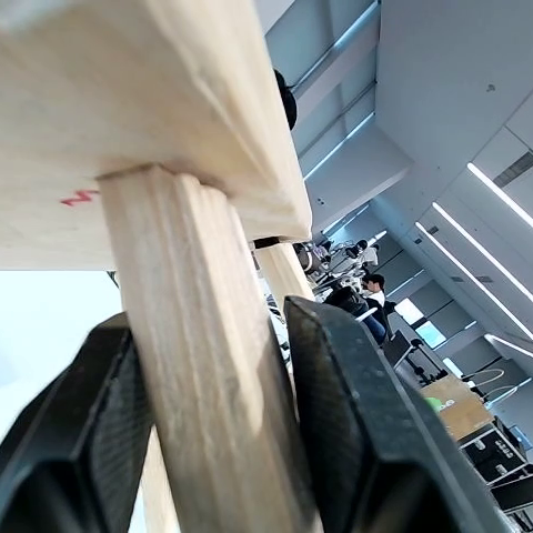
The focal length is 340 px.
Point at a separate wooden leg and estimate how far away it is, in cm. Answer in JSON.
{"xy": [215, 376], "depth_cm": 6.3}
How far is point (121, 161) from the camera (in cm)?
6.4
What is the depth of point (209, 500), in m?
0.062
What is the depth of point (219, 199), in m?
0.079
